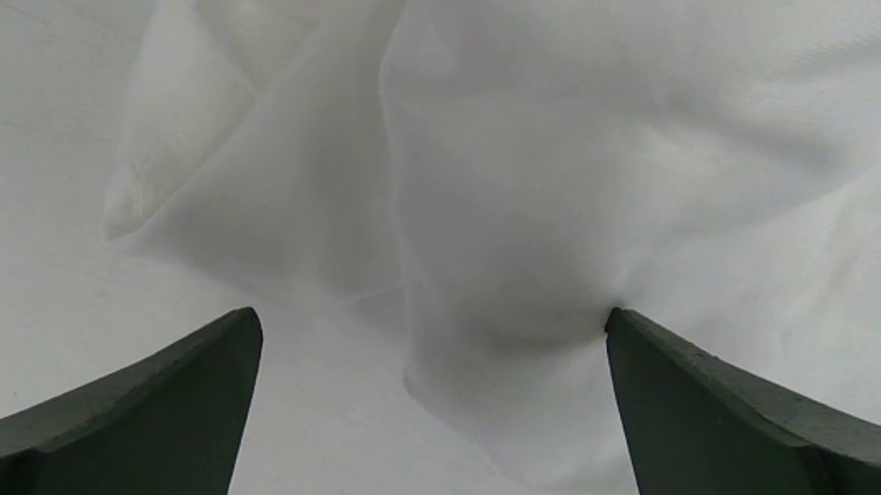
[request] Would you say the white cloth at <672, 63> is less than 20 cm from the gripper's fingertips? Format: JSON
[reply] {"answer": true}
